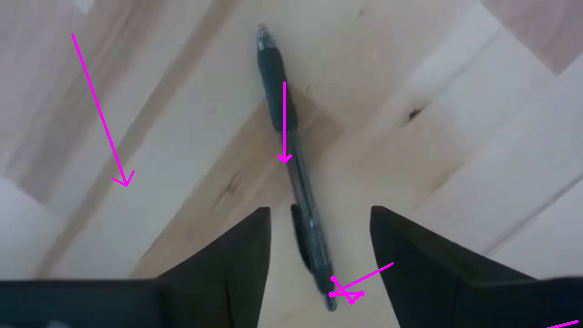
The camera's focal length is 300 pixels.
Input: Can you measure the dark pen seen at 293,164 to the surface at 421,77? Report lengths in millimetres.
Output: 68
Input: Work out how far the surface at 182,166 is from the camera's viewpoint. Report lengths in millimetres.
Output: 148
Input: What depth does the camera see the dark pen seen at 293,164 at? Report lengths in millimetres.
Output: 141
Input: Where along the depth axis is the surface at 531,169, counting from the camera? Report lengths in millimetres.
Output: 134
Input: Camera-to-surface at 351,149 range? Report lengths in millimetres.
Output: 139
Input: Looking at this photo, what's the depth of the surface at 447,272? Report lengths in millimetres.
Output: 61
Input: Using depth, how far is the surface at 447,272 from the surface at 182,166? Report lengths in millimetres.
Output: 125
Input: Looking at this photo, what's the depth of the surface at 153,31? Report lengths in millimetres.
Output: 132
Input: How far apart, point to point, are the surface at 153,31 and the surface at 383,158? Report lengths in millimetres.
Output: 120
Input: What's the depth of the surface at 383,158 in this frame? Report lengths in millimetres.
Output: 139
